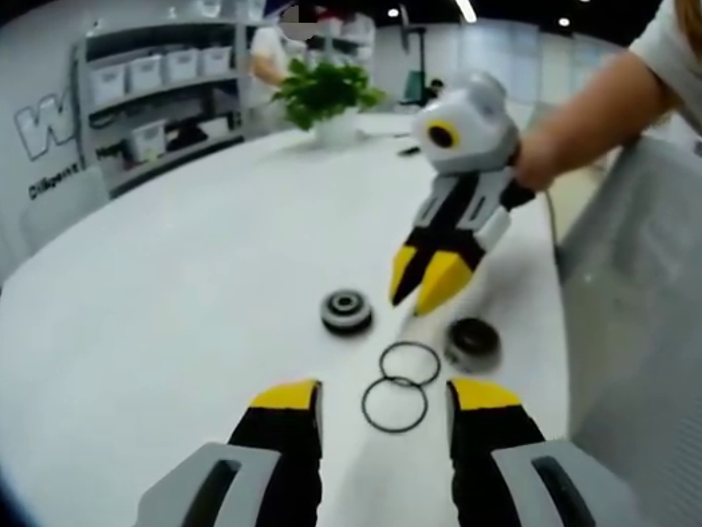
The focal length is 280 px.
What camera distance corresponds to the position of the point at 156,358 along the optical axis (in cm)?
20.7

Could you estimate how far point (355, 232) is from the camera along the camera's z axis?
0.368 m

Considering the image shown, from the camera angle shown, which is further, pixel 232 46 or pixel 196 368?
pixel 232 46

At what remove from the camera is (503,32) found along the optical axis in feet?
10.415

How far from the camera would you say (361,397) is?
6.99 inches

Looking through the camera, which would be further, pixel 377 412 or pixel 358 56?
pixel 358 56

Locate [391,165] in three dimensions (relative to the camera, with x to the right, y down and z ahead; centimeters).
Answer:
(9.2, -22.7, 63.0)

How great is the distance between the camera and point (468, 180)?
0.225m

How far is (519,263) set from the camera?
0.281m

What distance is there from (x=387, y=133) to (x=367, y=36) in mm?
3955

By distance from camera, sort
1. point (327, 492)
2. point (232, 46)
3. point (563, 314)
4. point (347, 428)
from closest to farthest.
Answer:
point (327, 492) < point (347, 428) < point (563, 314) < point (232, 46)

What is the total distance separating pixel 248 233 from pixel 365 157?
44.4 centimetres

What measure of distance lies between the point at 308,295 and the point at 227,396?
0.408 ft

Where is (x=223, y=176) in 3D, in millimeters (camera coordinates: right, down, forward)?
(-356, -232, 703)

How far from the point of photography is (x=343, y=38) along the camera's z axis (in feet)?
10.072

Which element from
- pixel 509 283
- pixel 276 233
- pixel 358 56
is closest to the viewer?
pixel 509 283

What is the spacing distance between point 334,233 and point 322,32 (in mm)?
3720

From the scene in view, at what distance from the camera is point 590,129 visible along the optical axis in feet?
0.620

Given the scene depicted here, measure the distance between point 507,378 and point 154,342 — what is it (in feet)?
1.009

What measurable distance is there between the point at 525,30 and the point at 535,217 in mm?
5385

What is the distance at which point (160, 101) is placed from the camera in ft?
6.166

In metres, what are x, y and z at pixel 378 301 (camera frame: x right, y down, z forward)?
(0.025, 0.034, 0.257)

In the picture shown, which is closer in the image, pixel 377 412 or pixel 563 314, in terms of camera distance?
pixel 377 412
